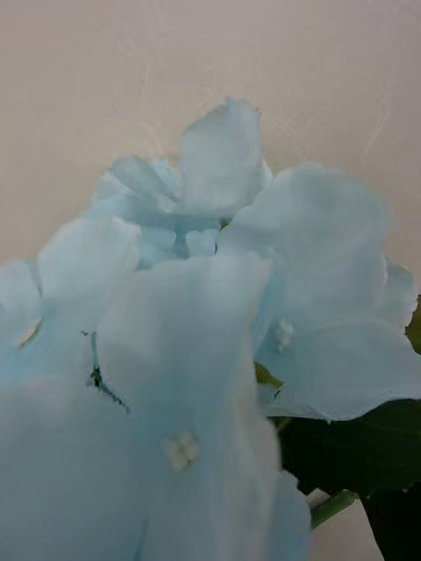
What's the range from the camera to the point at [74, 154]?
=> About 13.3 centimeters.
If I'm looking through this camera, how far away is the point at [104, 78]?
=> About 13.0 centimeters.
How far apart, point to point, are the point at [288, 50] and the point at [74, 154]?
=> About 9.2 centimeters.
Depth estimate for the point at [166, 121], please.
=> About 13.3 centimeters.
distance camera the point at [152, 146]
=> About 13.4 centimeters.
